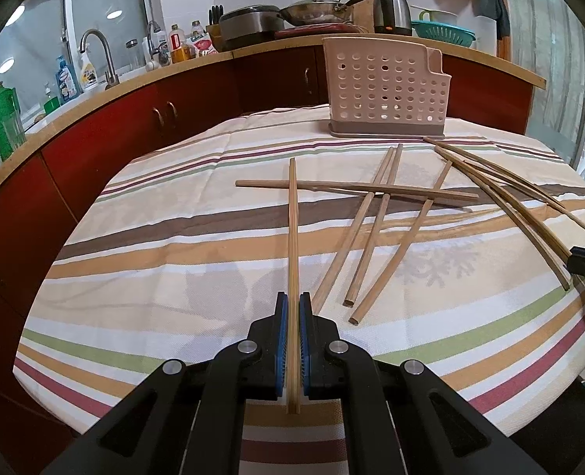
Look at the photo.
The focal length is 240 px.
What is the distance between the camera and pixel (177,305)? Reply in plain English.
14.8 cm or so.

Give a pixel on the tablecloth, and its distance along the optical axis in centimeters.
(177,262), 17.7 cm

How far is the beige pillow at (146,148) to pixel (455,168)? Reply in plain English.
I can't find the beige pillow in this picture.

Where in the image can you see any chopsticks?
(293,231)

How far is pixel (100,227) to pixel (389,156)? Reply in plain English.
37.3 cm or so.

